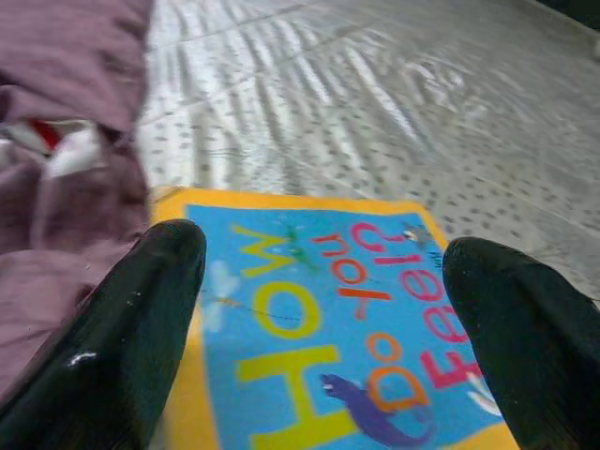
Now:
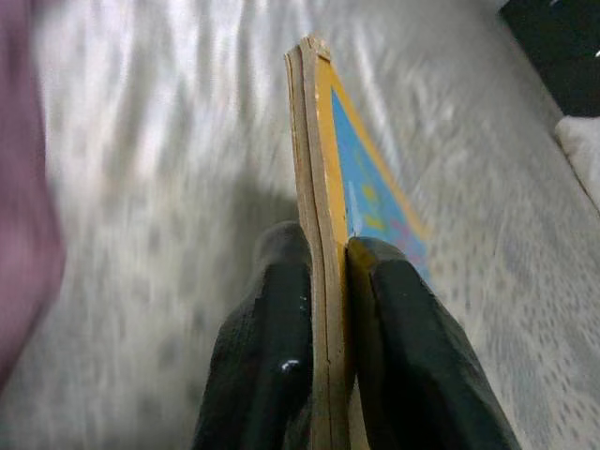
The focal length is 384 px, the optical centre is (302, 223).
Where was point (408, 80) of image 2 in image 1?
[410, 70]
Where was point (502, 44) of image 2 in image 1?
[512, 7]
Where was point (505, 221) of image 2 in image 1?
[543, 147]
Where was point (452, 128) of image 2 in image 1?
[465, 92]
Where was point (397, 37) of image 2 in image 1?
[393, 42]
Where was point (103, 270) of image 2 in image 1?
hidden
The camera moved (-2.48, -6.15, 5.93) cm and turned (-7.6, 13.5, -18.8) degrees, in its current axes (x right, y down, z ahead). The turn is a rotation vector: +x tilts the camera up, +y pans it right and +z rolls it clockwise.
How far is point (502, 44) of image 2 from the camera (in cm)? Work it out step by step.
Match in image 1: (512, 7)
Lens distortion: small
Without the rotation = (512, 7) rotated by (7.6, -13.5, 18.8) degrees = (479, 30)
Disparity in x = 479 − 502 = -23 px
Pixels from centre = 479 − 302 = 177 px
Depth = (focal length × move right − pixels from centre × move ahead) / disparity = (384 × (-2.48) − 177 × 5.93) / (-23) = (-952.32 − 1049.61) / (-23) = -2001.93 / (-23) = 87.0 cm
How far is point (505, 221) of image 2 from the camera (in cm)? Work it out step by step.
Match in image 1: (543, 147)
Lens distortion: small
Without the rotation = (543, 147) rotated by (7.6, -13.5, 18.8) degrees = (454, 166)
Disparity in y = 166 − 221 = -55 px
Pixels from centre = 166 − 223 = -57 px
Depth = (focal length × move down − pixels from centre × move ahead) / disparity = (384 × (-6.15) − (-57) × 5.93) / (-55) = (-2361.6 − (-338.01)) / (-55) = -2023.59 / (-55) = 36.8 cm
